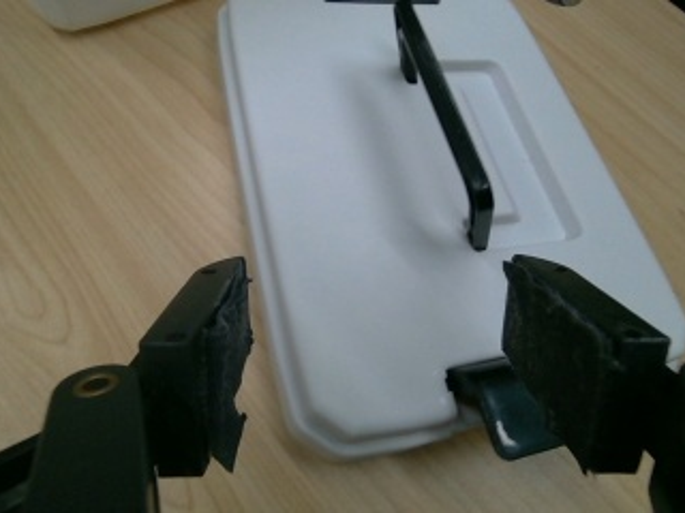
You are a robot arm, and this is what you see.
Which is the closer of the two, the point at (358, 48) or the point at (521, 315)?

the point at (521, 315)

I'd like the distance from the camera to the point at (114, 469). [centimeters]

approximately 5.2 cm

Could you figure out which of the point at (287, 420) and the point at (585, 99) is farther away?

the point at (585, 99)

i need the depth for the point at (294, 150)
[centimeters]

approximately 20.0 cm

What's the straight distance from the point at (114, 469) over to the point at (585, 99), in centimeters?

approximately 32.7 cm

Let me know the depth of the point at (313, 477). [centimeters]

approximately 17.0 cm

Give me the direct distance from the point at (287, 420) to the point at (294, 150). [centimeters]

approximately 11.0 cm

